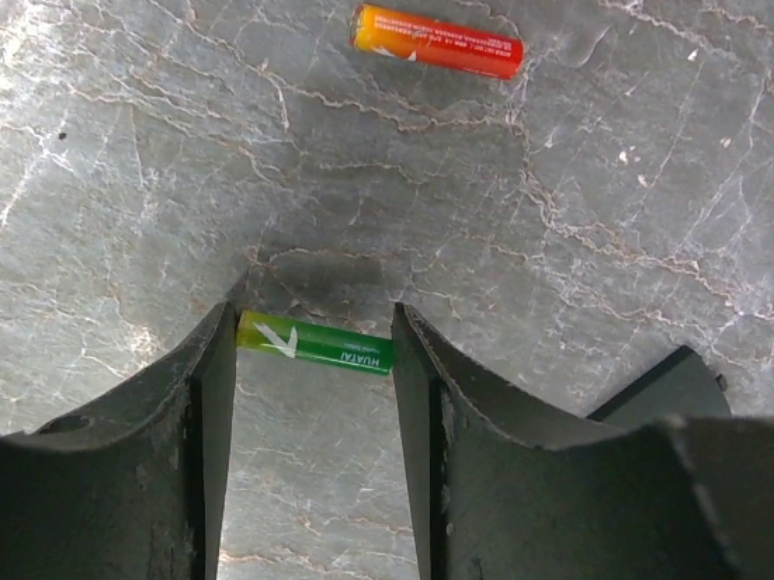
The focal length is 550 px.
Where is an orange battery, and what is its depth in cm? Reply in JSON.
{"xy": [379, 30], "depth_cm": 12.8}
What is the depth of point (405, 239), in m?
0.156
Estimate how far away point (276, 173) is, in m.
0.144
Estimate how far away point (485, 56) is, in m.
0.134
